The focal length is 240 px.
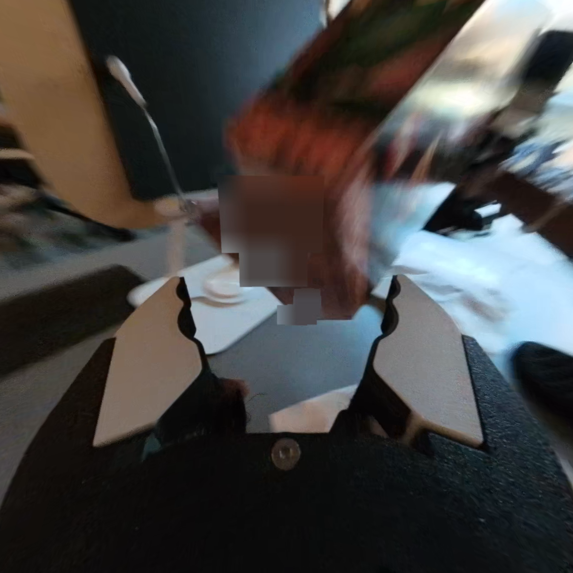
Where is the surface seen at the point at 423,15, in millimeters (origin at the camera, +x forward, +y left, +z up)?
(94, -54, 106)

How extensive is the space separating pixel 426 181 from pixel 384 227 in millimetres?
50

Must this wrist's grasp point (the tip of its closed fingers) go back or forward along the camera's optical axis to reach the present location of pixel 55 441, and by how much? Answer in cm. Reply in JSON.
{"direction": "back", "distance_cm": 8.8}

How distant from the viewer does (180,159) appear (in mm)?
193

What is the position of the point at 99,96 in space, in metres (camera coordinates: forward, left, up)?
(0.150, 0.117, 0.118)

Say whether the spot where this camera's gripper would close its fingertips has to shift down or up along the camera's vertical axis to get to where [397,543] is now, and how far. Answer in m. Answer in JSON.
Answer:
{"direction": "down", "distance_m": 0.050}

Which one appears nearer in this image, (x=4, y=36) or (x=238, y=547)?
(x=238, y=547)

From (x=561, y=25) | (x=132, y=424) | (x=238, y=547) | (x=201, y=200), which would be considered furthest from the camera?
(x=561, y=25)

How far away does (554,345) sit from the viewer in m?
0.374

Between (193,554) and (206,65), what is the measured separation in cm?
27.9

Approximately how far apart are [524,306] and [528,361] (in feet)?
0.693

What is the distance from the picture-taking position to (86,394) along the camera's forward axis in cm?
6.6

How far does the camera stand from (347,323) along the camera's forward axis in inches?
13.66

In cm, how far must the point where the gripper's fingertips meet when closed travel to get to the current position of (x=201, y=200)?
11.3

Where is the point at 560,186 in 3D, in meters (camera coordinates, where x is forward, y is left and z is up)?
(0.332, -0.378, 0.138)

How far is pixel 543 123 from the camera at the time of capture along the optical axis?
0.943ft

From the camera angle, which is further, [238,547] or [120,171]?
[120,171]

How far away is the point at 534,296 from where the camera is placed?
49.7 centimetres

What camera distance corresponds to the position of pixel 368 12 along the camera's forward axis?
0.339 ft

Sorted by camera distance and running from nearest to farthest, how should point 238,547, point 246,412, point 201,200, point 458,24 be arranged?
point 238,547
point 458,24
point 201,200
point 246,412

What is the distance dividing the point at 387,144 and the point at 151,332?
111 millimetres

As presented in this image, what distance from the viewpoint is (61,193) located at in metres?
0.149

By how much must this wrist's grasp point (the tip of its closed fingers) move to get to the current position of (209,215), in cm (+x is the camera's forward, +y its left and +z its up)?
(1.2, 5.0, 3.7)

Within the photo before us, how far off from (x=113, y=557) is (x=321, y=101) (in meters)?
0.134

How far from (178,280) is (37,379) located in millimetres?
224

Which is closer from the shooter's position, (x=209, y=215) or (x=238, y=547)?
(x=238, y=547)

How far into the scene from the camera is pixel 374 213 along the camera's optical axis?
0.359 feet
